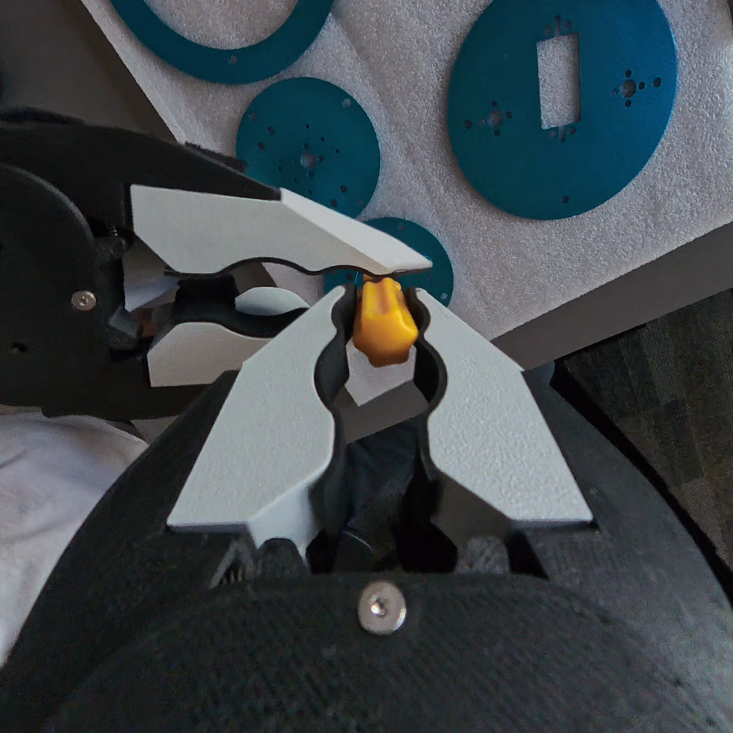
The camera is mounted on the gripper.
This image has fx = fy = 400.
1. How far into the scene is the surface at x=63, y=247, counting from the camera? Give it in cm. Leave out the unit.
11.3
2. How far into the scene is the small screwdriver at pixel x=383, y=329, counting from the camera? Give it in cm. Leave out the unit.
10.5
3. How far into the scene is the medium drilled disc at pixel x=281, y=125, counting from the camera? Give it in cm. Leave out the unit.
21.0
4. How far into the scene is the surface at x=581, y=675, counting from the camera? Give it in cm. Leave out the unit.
4.7
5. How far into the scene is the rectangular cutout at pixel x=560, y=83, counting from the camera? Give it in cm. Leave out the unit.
19.3
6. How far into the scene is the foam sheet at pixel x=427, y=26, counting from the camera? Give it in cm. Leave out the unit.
18.6
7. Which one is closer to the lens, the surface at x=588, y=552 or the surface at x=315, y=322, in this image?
surface at x=588, y=552
